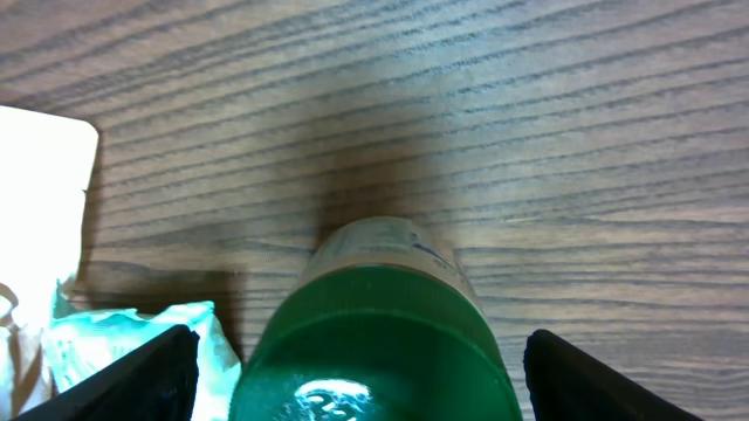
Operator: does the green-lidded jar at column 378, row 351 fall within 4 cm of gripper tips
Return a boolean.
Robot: true
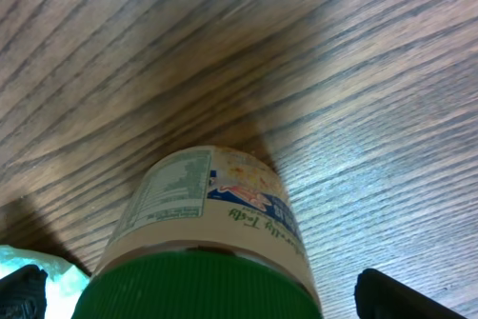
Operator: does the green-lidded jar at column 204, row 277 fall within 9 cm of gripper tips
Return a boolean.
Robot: true
